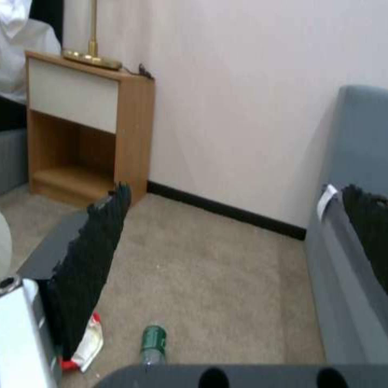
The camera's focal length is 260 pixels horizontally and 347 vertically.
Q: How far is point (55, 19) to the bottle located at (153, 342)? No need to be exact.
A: 1.25m
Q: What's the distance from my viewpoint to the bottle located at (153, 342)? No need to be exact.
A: 0.59m
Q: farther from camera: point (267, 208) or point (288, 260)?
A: point (267, 208)
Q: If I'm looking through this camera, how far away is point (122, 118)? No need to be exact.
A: 1.03m
